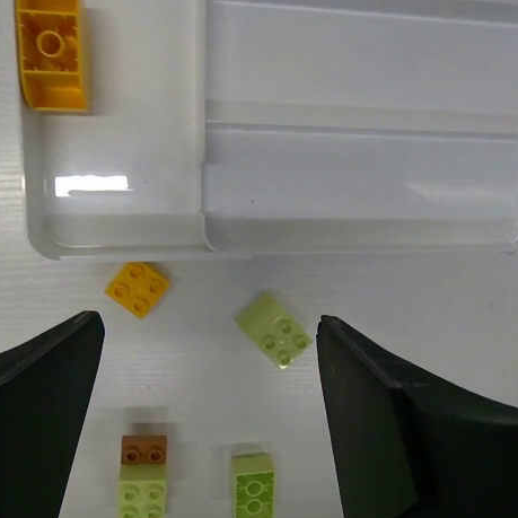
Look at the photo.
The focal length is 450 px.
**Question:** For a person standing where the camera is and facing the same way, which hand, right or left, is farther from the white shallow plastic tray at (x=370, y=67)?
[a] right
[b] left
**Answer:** [b] left

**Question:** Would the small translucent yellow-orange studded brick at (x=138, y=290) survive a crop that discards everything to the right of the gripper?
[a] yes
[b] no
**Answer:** [a] yes

